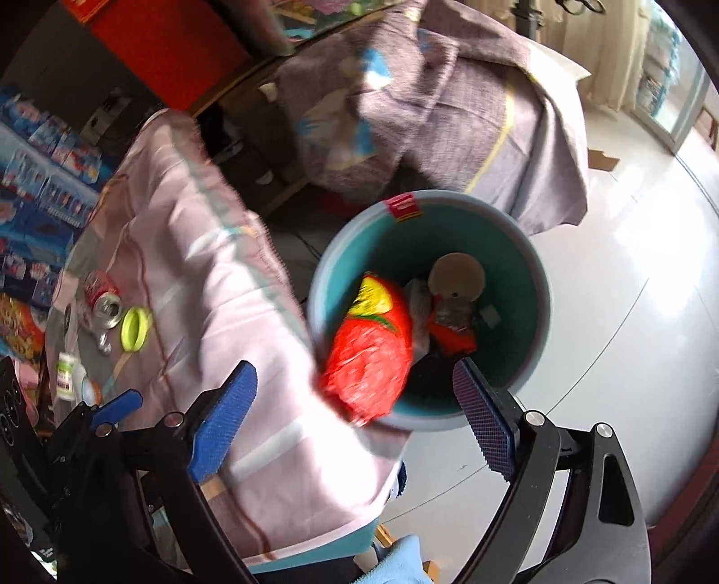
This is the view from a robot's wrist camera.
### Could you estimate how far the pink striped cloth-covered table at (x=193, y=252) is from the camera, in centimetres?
Depth: 23.8 centimetres.

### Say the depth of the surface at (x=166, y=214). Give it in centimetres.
26.5 centimetres.

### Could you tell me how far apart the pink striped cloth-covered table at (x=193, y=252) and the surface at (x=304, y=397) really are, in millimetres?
175 millimetres or so.

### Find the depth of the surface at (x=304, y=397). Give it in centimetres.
Maybe 19.1 centimetres.

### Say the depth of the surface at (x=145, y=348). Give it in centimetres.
Estimated at 25.2 centimetres.

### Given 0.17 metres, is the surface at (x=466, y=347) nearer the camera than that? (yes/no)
No.

